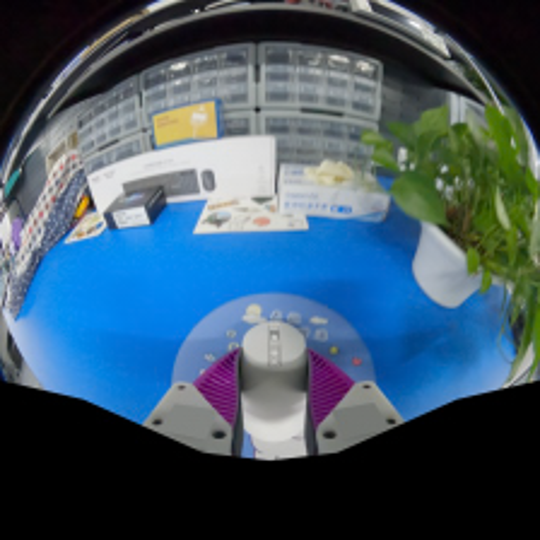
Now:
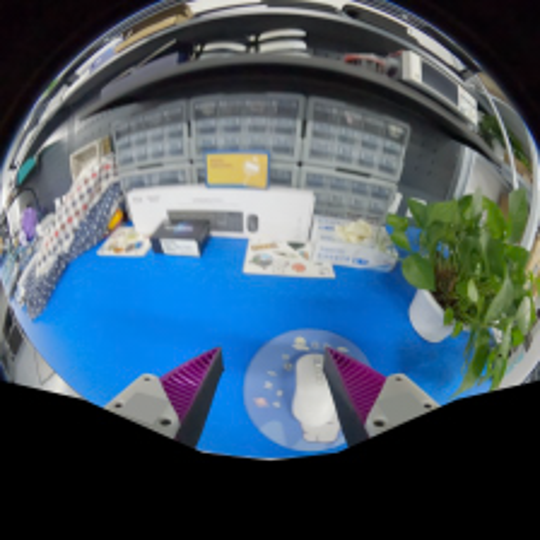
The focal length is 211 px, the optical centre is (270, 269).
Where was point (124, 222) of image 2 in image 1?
[90, 209]
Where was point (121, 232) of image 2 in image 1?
[88, 218]
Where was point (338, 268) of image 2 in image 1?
[313, 219]
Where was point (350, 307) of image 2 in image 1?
[330, 263]
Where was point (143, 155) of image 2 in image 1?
[102, 136]
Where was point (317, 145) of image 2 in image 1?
[273, 87]
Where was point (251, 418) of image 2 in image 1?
hidden
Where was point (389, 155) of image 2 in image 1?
[362, 92]
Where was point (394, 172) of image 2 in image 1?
[371, 110]
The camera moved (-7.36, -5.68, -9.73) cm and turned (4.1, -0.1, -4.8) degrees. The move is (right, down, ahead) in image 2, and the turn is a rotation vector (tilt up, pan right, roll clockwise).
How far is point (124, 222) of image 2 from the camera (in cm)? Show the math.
Match in image 1: (90, 209)
Lens distortion: too large to triangulate
Depth by eye ≈ 62.4 cm
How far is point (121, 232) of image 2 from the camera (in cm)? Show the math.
Match in image 1: (88, 218)
Lens distortion: too large to triangulate
Depth by eye ≈ 57.6 cm
